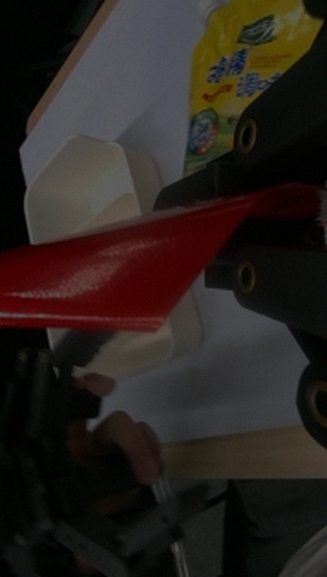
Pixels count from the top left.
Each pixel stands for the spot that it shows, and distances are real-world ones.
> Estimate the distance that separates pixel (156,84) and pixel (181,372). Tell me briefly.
The distance is about 30.8 centimetres.
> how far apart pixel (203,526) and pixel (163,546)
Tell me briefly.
I'd say 130.6 centimetres.
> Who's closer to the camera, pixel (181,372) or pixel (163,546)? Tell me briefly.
Going with pixel (163,546).
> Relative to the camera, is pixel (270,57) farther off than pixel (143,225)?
Yes
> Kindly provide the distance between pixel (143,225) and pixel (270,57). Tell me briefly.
It comes to 29.9 centimetres.
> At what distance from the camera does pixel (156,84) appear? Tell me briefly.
I'd estimate 41.6 centimetres.
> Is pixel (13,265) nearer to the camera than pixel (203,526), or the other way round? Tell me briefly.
Pixel (13,265).
